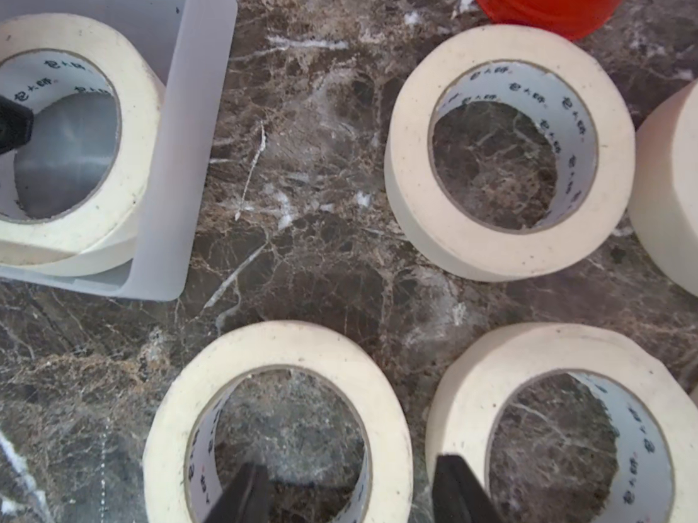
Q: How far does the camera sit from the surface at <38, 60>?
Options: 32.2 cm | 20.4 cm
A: 20.4 cm
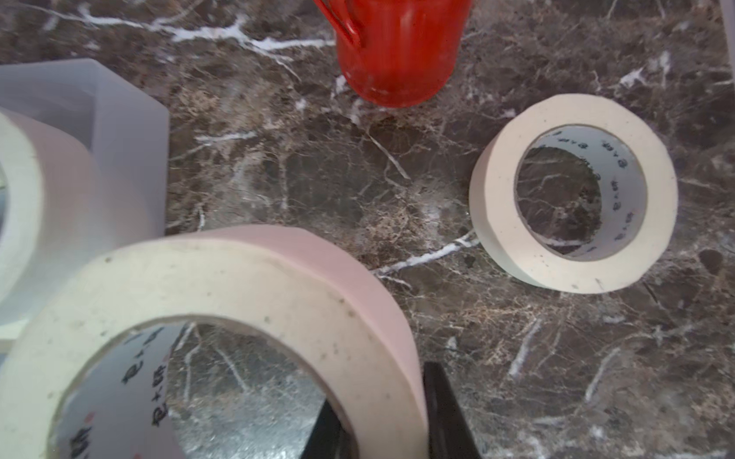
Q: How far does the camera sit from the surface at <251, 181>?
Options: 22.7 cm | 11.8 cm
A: 22.7 cm
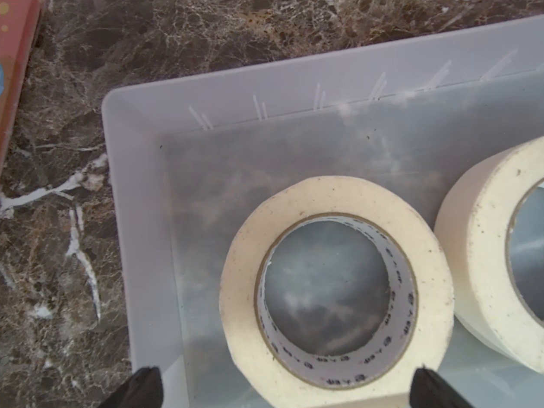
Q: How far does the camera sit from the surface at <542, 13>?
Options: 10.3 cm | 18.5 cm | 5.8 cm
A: 18.5 cm
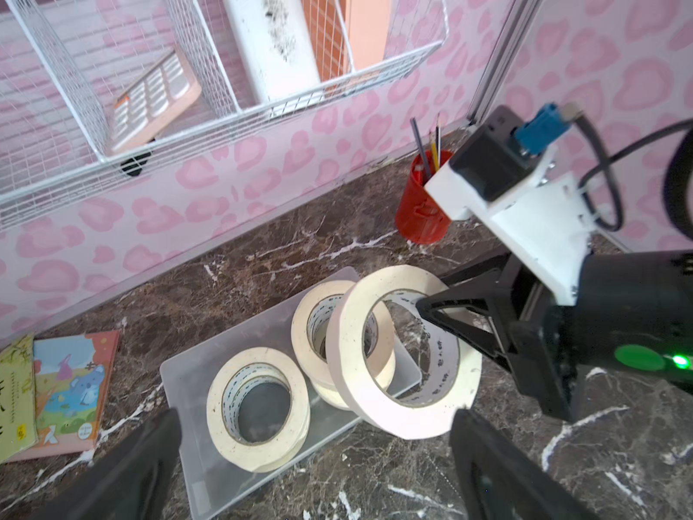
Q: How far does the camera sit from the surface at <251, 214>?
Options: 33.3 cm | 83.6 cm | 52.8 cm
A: 52.8 cm
